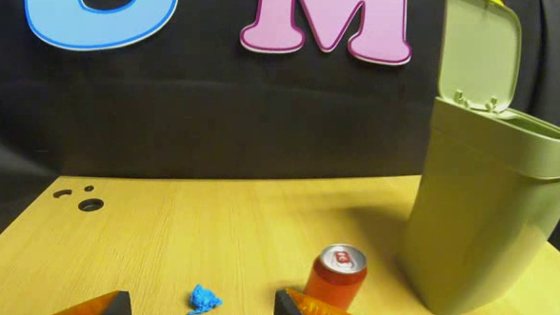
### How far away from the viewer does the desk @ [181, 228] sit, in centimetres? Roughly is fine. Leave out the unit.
48

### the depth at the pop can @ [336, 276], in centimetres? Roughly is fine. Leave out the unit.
30

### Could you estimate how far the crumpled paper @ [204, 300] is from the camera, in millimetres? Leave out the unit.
325

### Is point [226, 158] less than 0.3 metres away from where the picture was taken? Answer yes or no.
no

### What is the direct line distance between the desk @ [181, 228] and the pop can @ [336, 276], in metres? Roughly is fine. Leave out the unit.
0.29

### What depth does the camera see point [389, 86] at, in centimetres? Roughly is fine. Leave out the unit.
61

